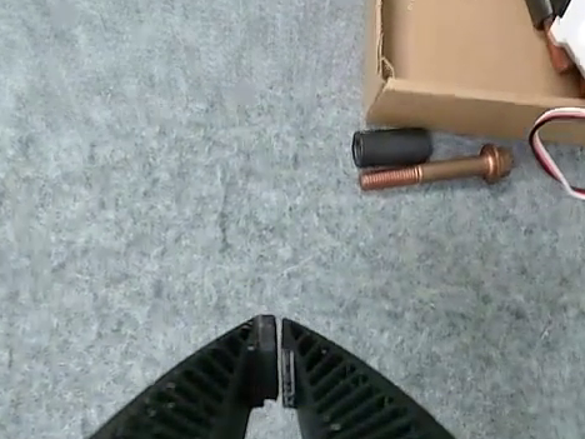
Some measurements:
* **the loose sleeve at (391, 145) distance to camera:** 27.7 cm.
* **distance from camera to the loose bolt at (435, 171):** 27.8 cm.
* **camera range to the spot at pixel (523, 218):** 28.3 cm.
